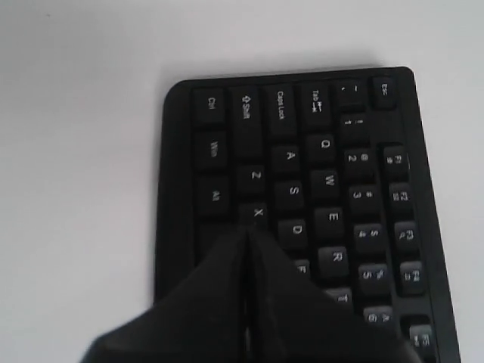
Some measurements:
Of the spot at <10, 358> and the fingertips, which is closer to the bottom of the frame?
the spot at <10, 358>

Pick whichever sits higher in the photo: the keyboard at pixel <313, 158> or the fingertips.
the keyboard at pixel <313, 158>

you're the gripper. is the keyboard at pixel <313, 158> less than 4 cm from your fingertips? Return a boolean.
false

